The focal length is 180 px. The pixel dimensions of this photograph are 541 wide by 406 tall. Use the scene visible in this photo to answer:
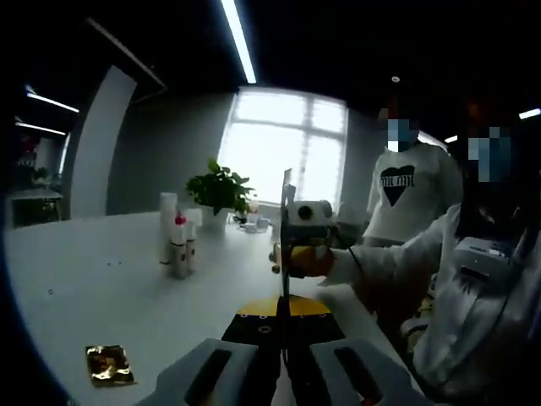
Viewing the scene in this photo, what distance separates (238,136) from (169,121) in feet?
4.097

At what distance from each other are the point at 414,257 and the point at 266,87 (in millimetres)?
2847

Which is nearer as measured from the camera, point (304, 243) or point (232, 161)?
point (304, 243)

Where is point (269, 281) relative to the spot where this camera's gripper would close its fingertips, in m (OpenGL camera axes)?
(-0.021, -0.122, -0.313)

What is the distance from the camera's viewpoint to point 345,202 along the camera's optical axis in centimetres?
239.7

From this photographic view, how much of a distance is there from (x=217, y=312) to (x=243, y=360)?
266 mm

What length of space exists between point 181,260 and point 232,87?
9.252 feet

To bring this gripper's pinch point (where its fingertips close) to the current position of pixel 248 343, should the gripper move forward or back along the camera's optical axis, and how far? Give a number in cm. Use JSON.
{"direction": "back", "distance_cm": 6.6}

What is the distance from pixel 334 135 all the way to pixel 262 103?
1175mm

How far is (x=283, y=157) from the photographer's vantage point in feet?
7.897

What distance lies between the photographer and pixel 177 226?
0.338 m

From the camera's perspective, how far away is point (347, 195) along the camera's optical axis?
2.388m

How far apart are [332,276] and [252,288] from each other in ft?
0.596

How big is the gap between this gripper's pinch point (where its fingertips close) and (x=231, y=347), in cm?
7.4

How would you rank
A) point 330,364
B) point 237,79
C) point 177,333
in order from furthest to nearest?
point 237,79 > point 177,333 > point 330,364

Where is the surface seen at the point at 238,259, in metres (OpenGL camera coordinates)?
(-0.130, -0.148, -0.565)

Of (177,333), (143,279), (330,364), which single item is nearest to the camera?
(330,364)

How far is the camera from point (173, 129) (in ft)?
7.319

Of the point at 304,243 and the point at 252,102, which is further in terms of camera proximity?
the point at 252,102

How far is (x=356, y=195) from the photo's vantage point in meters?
2.379

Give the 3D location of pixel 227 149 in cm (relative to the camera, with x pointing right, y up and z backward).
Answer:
(-72.5, 92.1, -238.5)

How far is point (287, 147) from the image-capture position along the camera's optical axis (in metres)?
2.396

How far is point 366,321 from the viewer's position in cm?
27.7

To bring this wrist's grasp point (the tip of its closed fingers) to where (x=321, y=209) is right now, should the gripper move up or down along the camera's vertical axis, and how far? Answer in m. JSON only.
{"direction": "up", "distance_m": 0.058}

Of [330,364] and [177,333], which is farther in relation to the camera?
[177,333]

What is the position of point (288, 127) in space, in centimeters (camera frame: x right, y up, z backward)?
(14.5, 123.7, -236.4)

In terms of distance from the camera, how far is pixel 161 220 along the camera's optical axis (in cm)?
31.7
